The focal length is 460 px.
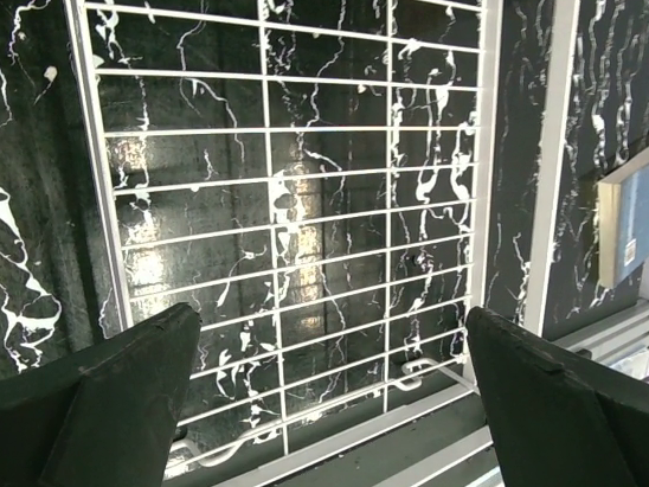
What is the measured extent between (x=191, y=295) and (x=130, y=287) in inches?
1.44

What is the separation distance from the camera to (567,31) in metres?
0.27

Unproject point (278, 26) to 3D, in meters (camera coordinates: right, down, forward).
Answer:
(-0.028, -0.132, 0.282)

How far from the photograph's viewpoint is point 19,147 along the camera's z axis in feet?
0.76

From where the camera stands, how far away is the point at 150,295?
27.7 centimetres

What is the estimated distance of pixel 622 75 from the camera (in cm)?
50.3

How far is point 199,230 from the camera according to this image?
28.7 centimetres

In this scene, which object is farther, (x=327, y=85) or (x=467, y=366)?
(x=467, y=366)

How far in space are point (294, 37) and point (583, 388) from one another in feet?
0.89

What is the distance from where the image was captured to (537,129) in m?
0.44

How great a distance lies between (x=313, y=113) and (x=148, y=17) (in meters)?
0.11

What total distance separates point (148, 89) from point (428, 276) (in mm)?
265

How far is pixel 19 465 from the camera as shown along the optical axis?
6.5 centimetres

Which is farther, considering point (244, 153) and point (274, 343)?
point (274, 343)

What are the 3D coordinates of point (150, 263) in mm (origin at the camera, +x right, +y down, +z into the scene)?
(-103, 12, 276)

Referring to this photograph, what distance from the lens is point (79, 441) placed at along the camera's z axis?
0.08 m

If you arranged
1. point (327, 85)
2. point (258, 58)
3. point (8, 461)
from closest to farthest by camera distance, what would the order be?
point (8, 461) < point (258, 58) < point (327, 85)

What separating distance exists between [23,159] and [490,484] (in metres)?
0.57

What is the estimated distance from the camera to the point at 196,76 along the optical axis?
10.48 inches

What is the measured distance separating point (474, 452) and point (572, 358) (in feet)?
0.82

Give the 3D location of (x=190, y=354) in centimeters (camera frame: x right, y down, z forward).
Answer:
(-4.0, 3.4, 13.9)

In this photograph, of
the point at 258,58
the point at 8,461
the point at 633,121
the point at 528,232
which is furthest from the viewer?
the point at 633,121

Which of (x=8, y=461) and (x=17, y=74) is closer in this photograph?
(x=8, y=461)
